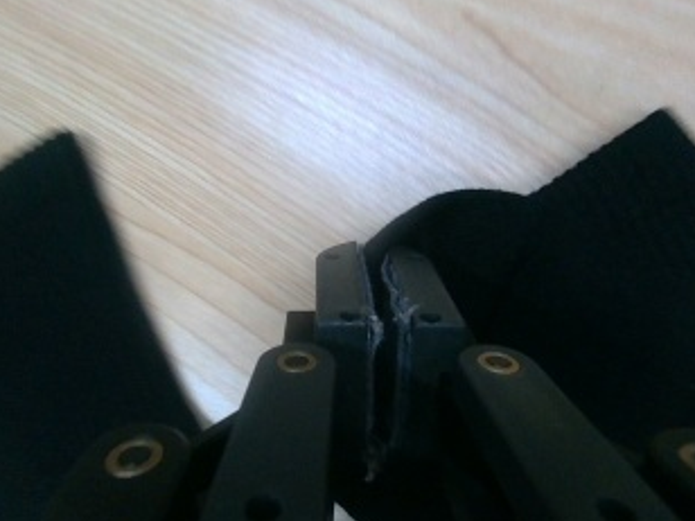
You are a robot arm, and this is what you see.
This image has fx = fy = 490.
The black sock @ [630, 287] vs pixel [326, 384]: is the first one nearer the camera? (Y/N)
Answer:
N
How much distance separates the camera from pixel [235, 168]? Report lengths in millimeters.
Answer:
Its depth is about 139 mm.
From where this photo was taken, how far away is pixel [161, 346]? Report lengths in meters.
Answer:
The camera is 0.129 m from pixel [161, 346].
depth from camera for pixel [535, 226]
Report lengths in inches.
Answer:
Maybe 4.1 in.
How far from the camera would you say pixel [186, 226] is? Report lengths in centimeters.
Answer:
That's 13.6 cm.
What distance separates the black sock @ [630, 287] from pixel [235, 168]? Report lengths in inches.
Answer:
Around 4.0 in, point to point.
